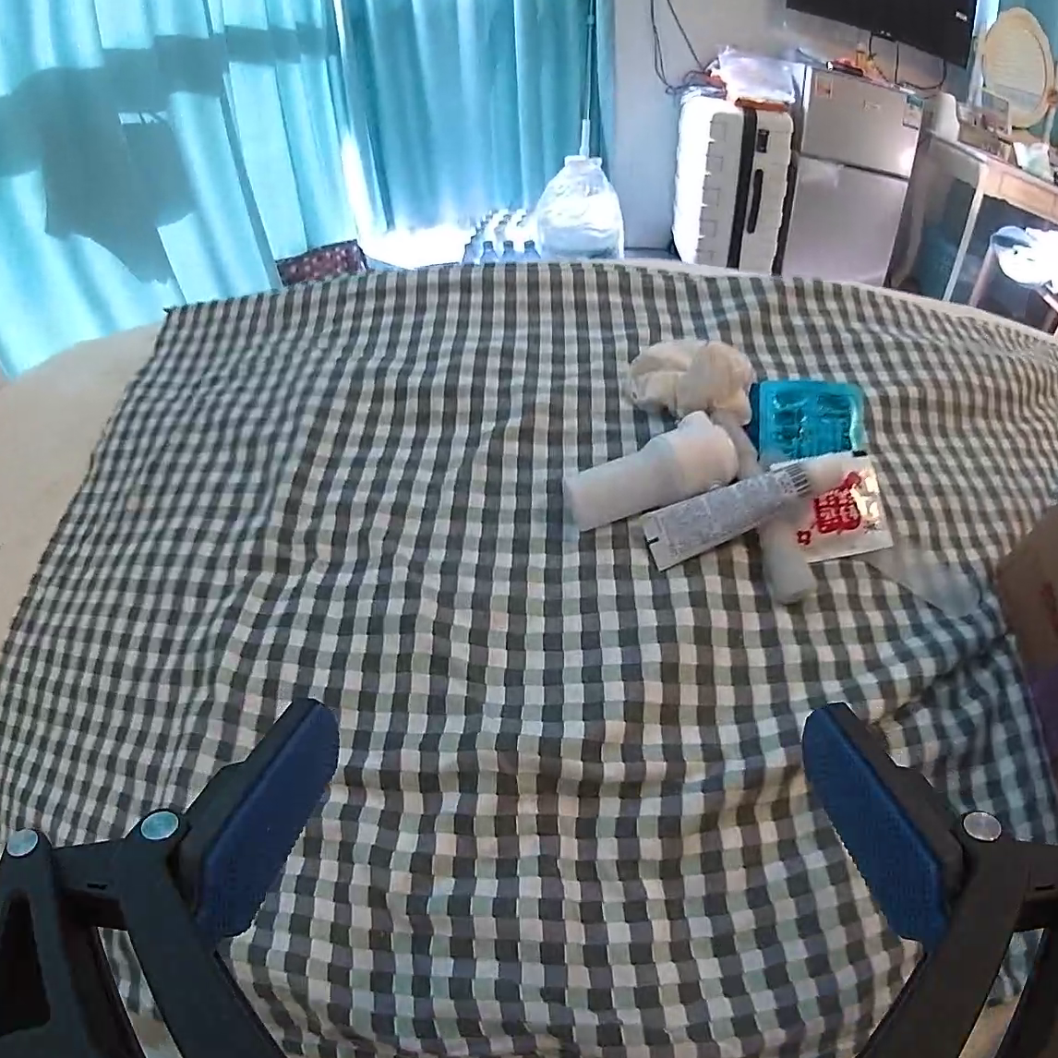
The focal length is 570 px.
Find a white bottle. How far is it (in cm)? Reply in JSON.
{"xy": [656, 477], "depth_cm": 31.0}
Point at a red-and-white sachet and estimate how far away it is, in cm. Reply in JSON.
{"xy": [846, 512], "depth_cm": 30.4}
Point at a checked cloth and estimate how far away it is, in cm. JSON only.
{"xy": [426, 559], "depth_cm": 31.0}
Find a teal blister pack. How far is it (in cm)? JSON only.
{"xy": [809, 415], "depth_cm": 32.9}
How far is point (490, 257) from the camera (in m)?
1.483
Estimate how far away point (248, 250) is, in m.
1.075
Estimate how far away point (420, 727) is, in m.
0.253
